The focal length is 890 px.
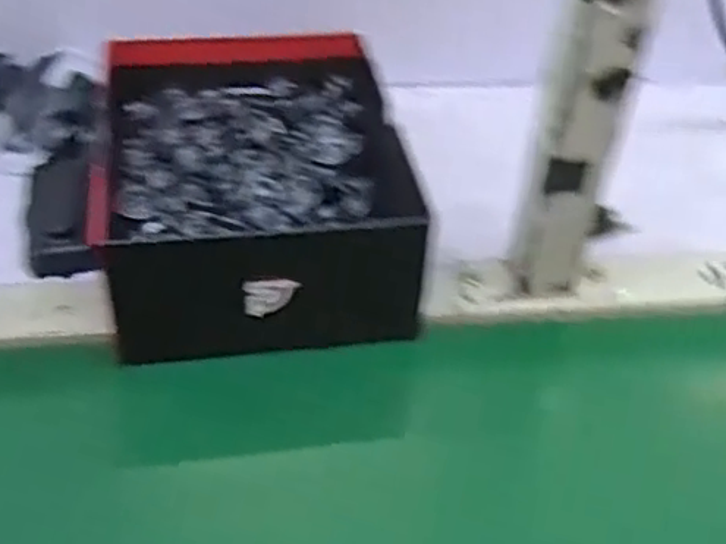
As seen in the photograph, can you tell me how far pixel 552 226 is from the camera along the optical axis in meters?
0.554

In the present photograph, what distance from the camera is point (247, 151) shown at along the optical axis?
26.04 inches

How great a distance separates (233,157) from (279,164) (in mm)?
33

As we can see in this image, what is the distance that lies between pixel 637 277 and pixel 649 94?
0.216 metres

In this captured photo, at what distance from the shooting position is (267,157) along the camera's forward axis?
2.168ft

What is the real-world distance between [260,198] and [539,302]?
0.207 metres

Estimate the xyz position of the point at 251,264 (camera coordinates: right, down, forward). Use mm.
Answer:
(-63, -3, 504)

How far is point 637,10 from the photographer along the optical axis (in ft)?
1.517

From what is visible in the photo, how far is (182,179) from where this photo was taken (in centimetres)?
63.5

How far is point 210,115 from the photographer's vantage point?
66.5 cm

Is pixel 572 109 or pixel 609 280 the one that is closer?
pixel 572 109

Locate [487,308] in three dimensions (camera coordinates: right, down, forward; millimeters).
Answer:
(81, 25, 583)

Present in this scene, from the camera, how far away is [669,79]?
2.494 feet

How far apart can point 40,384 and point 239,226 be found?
0.174 m

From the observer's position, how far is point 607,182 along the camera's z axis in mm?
804

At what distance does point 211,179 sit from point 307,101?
0.101 metres

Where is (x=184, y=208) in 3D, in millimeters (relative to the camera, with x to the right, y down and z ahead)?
(-124, -42, 620)

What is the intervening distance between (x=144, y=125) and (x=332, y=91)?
0.141 metres

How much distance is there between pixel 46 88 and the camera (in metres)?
0.661
